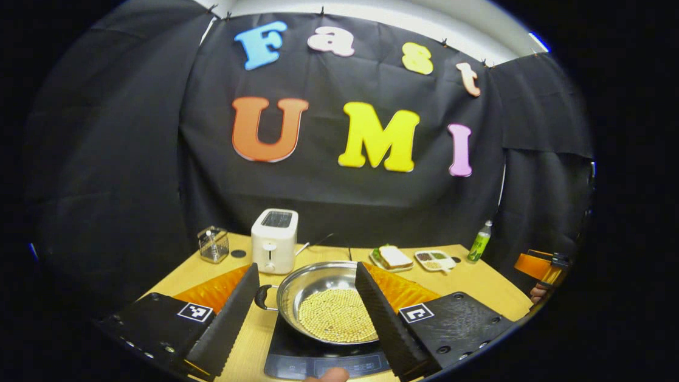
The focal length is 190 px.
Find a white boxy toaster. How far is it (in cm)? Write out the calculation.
Pixel: (274, 240)
Endpoints: (251, 239), (296, 243)
Span in the image = √((296 - 251)² + (243 - 239)²) = 45 px
True span ≈ 11.8 cm
Depth = focal length × true span / span in the image = 190 × 11.8 / 45 = 49.8 cm
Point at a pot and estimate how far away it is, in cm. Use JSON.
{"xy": [324, 302], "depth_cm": 32.5}
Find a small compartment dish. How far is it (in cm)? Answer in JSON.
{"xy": [435, 259], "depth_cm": 56.4}
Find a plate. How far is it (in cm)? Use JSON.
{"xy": [399, 269], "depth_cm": 52.8}
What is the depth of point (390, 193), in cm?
77.9
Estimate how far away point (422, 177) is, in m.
0.765
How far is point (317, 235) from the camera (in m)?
0.791
